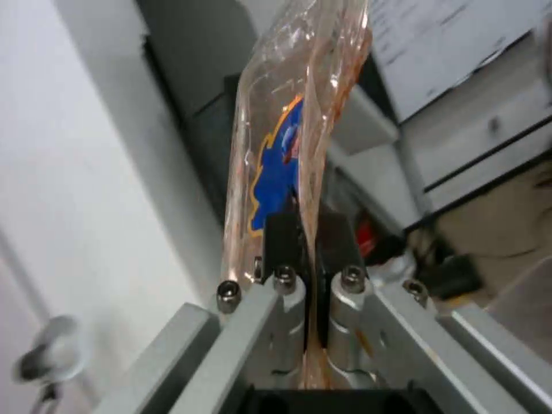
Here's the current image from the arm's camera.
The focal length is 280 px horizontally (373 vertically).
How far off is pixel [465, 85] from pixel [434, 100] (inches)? approx. 10.5 in
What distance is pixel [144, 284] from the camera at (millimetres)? approx. 795 mm
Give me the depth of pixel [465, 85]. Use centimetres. approx. 230.5 cm
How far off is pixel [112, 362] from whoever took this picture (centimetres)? approx. 90.5 cm
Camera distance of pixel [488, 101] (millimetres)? approx. 2304 mm
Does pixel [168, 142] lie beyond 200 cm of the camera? nope
